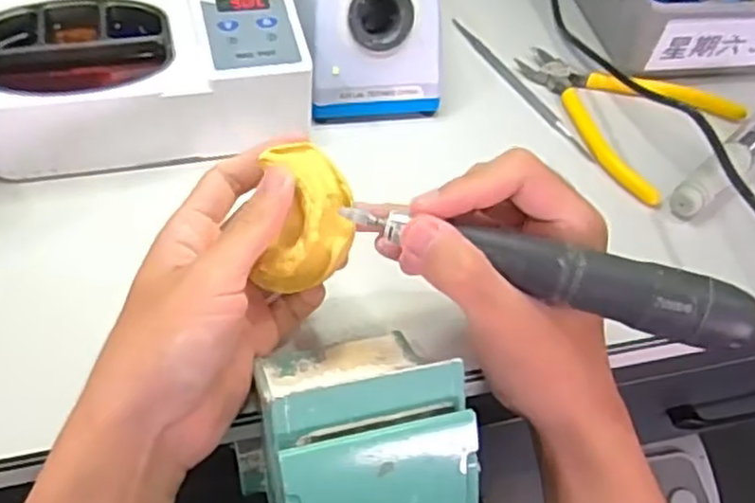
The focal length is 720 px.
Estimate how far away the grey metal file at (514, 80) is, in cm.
50.1
